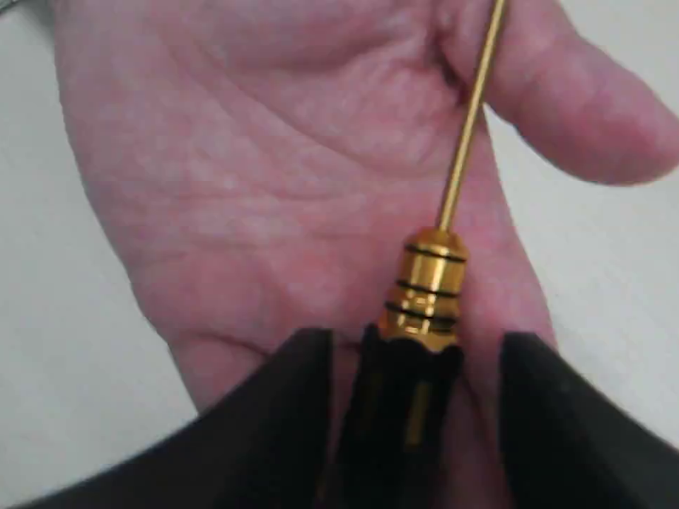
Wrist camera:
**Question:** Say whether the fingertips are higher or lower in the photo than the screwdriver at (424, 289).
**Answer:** lower

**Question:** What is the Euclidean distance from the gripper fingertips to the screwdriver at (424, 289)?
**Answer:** about 2.0 cm

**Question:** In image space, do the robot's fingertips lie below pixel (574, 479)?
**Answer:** no

